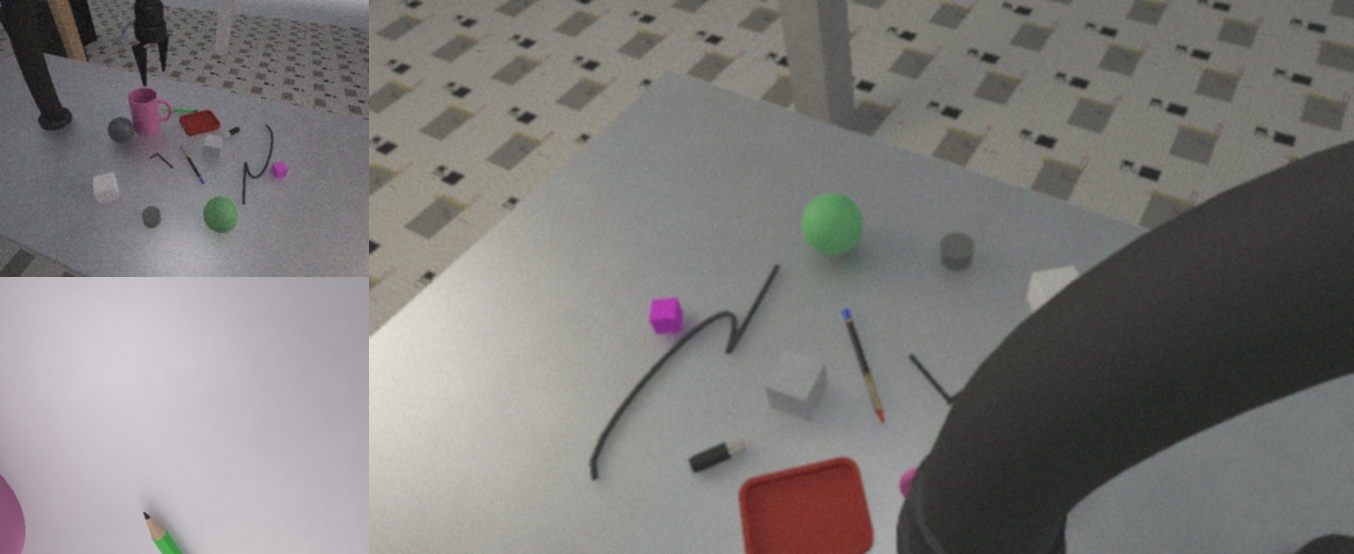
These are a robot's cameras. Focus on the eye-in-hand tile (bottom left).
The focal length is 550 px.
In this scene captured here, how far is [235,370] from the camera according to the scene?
0.631 feet

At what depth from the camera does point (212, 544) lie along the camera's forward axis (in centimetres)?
22.0

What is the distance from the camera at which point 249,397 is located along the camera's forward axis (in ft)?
0.643

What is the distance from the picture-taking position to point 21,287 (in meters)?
0.183

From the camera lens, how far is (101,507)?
0.215 m

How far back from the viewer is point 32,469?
20.9 centimetres

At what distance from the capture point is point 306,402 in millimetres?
196

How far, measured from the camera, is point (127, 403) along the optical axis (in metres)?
0.198

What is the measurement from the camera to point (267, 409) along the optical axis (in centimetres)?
19.7
